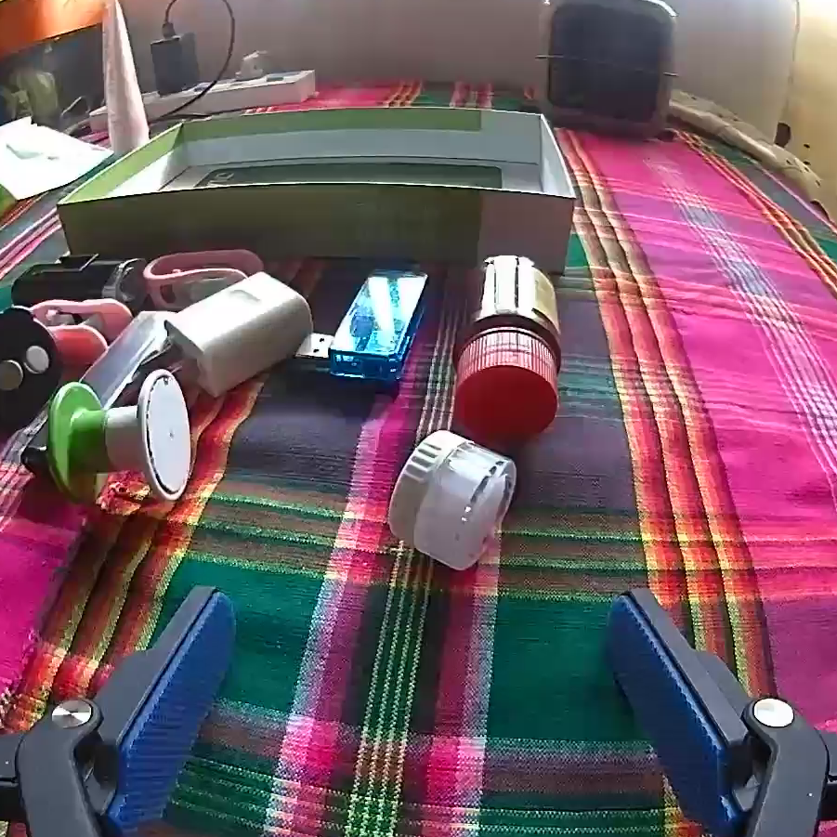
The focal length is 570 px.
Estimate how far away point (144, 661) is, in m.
0.08
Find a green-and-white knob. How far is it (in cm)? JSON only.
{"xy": [124, 438], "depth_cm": 12.8}
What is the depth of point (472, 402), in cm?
14.7
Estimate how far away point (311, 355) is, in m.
0.18
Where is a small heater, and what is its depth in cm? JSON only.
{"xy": [607, 61], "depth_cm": 37.3}
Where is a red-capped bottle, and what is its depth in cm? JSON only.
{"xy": [506, 359], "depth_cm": 14.1}
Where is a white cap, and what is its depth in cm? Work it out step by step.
Pixel: (453, 498)
Endpoints: (422, 553), (476, 445)
Apparent size = √((476 - 422)² + (553 - 445)²) = 121 px
Real size ≈ 2.6 cm
Depth = focal length × real size / apparent size = 570 × 2.6 / 121 = 12.2 cm
